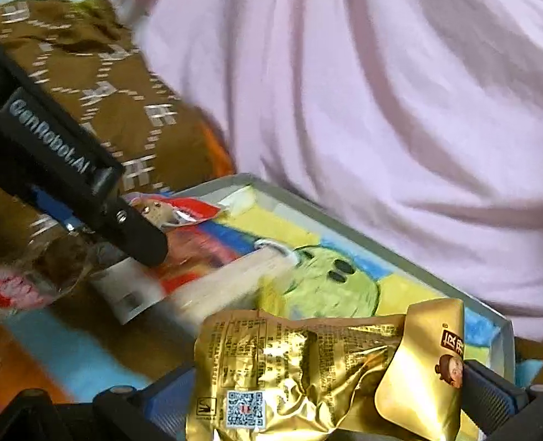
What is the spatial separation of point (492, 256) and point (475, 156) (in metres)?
0.120

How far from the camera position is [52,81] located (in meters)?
0.364

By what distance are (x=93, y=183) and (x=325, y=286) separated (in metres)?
0.302

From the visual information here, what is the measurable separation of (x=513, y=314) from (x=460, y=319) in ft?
1.176

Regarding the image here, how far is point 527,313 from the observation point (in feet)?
1.322

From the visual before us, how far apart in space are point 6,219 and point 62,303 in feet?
0.270

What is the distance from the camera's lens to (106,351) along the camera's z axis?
260mm

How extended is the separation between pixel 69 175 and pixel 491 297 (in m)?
0.442

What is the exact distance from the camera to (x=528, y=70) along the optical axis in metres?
0.420

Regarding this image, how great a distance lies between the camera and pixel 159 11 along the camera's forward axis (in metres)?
0.527

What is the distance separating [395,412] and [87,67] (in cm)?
42.6

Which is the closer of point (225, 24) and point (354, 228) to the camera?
point (354, 228)

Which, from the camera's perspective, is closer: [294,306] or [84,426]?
[84,426]

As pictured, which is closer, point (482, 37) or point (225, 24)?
point (482, 37)

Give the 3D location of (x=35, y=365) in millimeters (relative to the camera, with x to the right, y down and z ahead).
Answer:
(-159, 88, 226)

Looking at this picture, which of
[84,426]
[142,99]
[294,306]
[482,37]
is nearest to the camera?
[84,426]

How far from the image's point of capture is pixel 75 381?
0.228 metres

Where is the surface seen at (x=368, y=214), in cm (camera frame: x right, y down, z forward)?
(10.8, -0.7, 45.6)

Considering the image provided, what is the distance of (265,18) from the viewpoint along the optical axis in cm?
48.5

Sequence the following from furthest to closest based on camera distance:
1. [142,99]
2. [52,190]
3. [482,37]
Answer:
1. [482,37]
2. [142,99]
3. [52,190]

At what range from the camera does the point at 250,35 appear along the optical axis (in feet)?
1.600

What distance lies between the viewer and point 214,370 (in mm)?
126

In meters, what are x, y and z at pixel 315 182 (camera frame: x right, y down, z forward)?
(0.051, -0.044, 0.479)
